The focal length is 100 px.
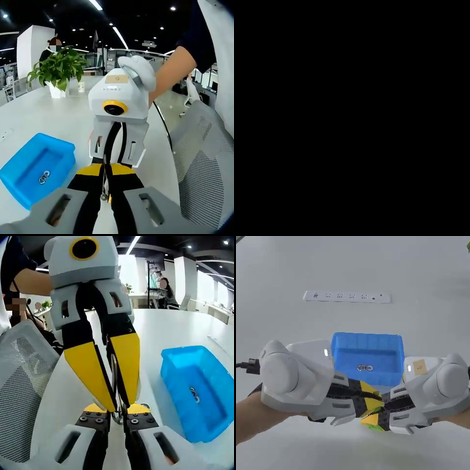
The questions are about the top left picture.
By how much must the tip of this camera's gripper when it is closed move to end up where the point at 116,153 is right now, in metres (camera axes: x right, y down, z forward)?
(0.009, 0.034, 0.137)

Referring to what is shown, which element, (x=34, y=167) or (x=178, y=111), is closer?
(x=34, y=167)

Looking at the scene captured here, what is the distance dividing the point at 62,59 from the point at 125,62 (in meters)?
0.52

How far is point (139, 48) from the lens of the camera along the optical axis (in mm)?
4816

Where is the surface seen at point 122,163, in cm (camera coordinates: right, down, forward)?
(1.0, 6.4, 13.2)

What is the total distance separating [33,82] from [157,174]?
3.21 m

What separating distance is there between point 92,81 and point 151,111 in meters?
0.87

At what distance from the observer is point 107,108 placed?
0.363 feet

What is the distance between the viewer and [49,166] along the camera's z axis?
183 millimetres

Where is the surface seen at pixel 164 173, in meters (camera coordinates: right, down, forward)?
(0.117, 0.131, 0.200)

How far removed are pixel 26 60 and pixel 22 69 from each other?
38.8 cm

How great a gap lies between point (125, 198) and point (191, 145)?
0.927 ft

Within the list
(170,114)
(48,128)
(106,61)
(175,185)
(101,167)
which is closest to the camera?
(101,167)

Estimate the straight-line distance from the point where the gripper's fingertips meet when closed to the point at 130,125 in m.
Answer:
0.07

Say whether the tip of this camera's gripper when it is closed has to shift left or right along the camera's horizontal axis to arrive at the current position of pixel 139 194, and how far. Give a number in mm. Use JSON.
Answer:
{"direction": "right", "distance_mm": 26}

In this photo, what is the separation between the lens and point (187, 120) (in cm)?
27.8

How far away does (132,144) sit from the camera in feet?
0.47

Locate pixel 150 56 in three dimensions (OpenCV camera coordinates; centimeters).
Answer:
(200.6, -341.0, 497.6)

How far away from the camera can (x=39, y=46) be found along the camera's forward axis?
188.7 cm

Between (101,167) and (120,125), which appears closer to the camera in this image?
(101,167)

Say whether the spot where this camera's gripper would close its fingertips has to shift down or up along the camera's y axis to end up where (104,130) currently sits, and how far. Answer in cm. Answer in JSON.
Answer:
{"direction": "up", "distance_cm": 3.9}

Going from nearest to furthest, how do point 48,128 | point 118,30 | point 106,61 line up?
point 48,128, point 118,30, point 106,61

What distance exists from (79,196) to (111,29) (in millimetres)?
4790

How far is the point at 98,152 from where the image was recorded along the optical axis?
0.14m

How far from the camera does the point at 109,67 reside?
537.8cm

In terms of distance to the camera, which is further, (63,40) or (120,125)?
(63,40)

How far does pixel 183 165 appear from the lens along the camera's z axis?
0.720 feet
